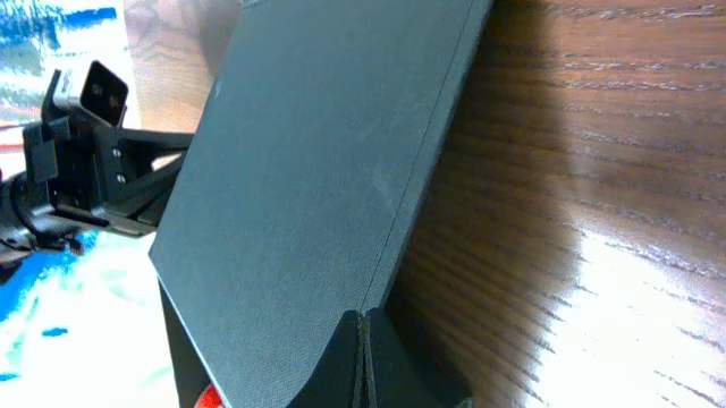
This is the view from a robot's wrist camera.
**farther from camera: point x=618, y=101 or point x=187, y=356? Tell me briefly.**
The more distant is point x=187, y=356.

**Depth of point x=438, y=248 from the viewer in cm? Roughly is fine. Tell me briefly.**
That's 14cm.

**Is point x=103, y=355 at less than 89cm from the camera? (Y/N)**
N

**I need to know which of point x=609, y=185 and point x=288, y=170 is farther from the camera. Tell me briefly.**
Point x=288, y=170 lies farther out.

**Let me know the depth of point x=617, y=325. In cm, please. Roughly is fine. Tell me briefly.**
Maybe 10cm.

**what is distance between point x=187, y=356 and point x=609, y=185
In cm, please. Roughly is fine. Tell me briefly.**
It's about 29cm.

